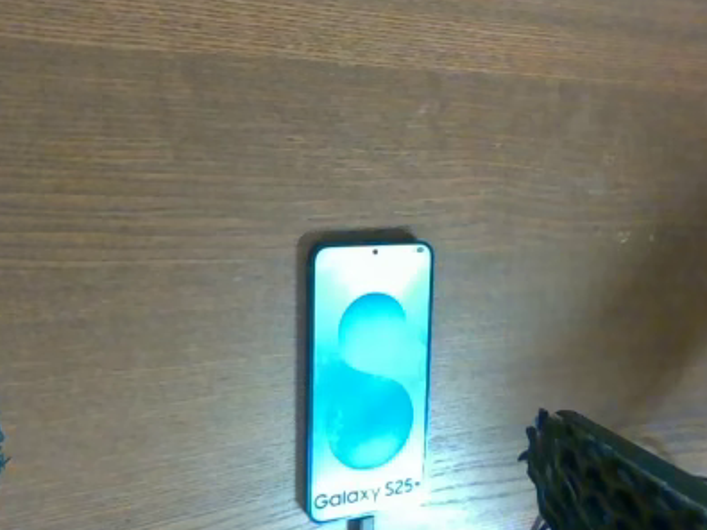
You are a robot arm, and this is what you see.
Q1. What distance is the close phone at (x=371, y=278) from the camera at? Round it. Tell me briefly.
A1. Measured from the camera, the close phone at (x=371, y=278) is 32 centimeters away.

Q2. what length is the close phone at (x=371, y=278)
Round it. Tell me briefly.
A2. The longest visible dimension of the close phone at (x=371, y=278) is 16 centimeters.

